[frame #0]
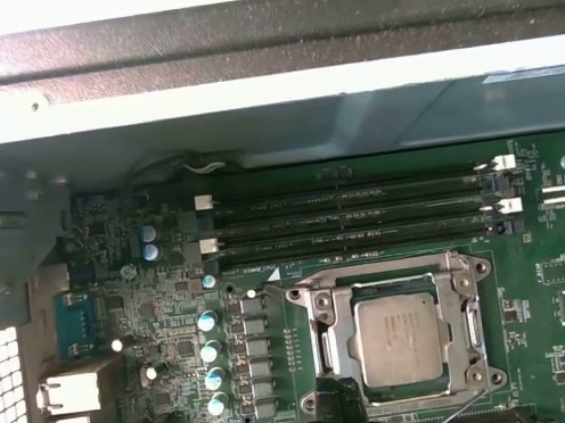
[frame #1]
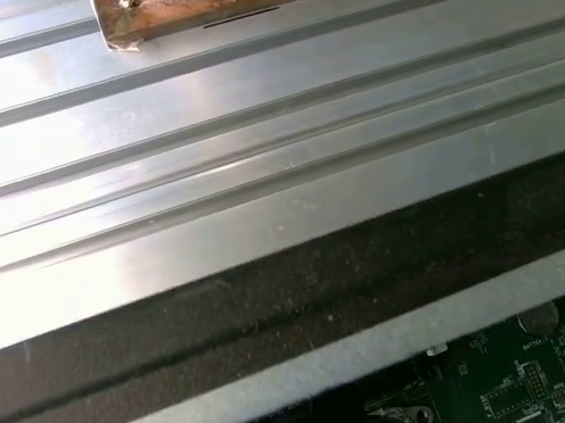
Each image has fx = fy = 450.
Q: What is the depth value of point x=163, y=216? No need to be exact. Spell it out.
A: Two hundred thirty-six millimetres
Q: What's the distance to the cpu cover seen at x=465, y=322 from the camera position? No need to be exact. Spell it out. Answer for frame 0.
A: Two hundred fourteen millimetres
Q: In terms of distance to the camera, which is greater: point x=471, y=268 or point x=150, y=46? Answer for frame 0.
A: Point x=471, y=268
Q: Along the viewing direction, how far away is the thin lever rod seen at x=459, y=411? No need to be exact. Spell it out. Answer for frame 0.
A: Two hundred fifteen millimetres
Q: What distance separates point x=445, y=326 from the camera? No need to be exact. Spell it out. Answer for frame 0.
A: Two hundred thirteen millimetres
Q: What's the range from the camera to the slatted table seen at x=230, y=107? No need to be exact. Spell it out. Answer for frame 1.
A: Two hundred forty-seven millimetres
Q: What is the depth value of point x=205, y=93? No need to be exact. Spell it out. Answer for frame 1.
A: Two hundred forty-eight millimetres
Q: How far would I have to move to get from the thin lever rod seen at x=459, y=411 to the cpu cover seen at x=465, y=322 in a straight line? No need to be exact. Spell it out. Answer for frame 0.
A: Forty-four millimetres
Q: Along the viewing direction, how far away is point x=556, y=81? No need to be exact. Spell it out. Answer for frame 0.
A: One hundred thirty-one millimetres
